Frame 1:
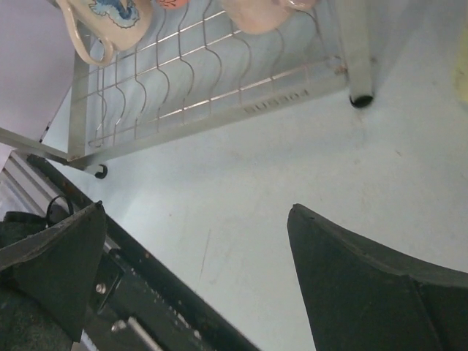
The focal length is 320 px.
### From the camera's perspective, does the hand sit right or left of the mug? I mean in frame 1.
Right

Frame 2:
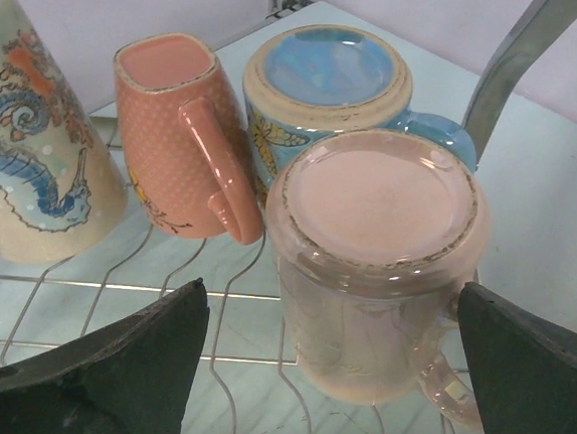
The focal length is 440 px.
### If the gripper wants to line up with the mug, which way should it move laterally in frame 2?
Left

